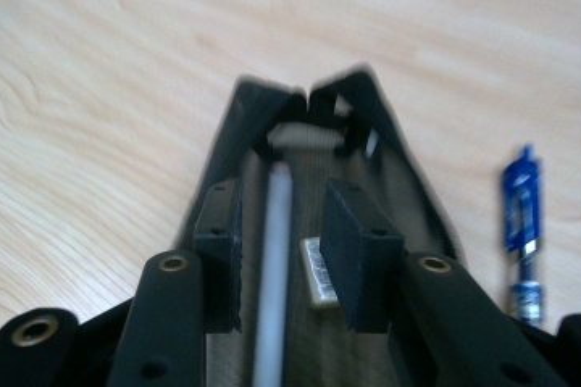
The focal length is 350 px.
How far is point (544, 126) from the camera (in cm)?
19.4
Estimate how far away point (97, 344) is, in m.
0.062
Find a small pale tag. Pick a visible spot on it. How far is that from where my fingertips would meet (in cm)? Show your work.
Where the fingertips would meet: at (275, 213), depth ~ 11.2 cm
Small pale tag: at (318, 279), depth ~ 16.7 cm
Forward = object depth - fingertip depth = 16.7 - 11.2 = 5.5 cm
Right of the fingertips ~ 2.5 cm
Down from the fingertips ~ 3.5 cm
Straight-line distance = sqrt(forward**2 + right**2 + down**2) = sqrt(5.5**2 + 2.5**2 + 3.5**2) = 7.0 cm
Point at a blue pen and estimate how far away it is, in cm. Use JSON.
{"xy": [525, 218], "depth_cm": 16.6}
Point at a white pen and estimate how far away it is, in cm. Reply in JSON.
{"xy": [276, 273], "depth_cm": 17.5}
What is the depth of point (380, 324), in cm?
7.7
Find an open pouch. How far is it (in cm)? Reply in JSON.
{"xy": [391, 186], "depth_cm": 18.8}
